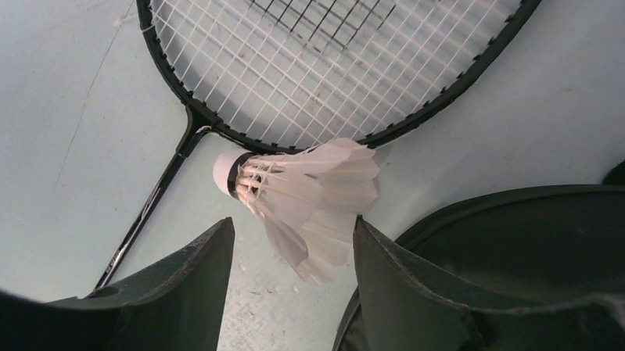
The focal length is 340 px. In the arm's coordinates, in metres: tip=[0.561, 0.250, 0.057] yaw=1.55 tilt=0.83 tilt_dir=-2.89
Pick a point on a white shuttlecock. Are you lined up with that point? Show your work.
White shuttlecock: pixel (306, 191)
Where the gripper would land, going straight down: (292, 226)
Offset right in the image ≈ 0.010 m
Offset up in the image ≈ 0.017 m
Image right, in the arm's axes = (cos(yaw), sin(yaw)) = (cos(1.55), sin(1.55)) = (0.021, 1.000)
Image up, in the arm's axes = (-sin(yaw), cos(yaw)) = (-1.000, 0.021)
Move = offset right * image right + offset up * image up = 0.010 * (0.021, 1.000) + 0.017 * (-1.000, 0.021) = (-0.017, 0.010) m
Target = tip + move = (0.561, 0.250) + (-0.017, 0.010) = (0.544, 0.260) m
Length of the move = sqrt((-0.017)^2 + 0.010^2) = 0.01972 m
Lined up (within 0.02 m)? 0.01972 < 0.02, so yes
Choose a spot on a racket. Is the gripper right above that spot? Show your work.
Racket: pixel (294, 73)
Where the gripper would land, going straight down: (292, 226)
Offset right in the image ≈ -0.009 m
Offset up in the image ≈ 0.073 m
Image right, in the arm's axes = (cos(yaw), sin(yaw)) = (cos(1.55), sin(1.55)) = (0.021, 1.000)
Image up, in the arm's axes = (-sin(yaw), cos(yaw)) = (-1.000, 0.021)
Move = offset right * image right + offset up * image up = -0.009 * (0.021, 1.000) + 0.073 * (-1.000, 0.021) = (-0.073, -0.007) m
Target = tip + move = (0.561, 0.250) + (-0.073, -0.007) = (0.488, 0.243) m
Length of the move = sqrt((-0.073)^2 + (-0.007)^2) = 0.073 m
Lined up (within 0.02 m)? 0.073 >= 0.02, so no
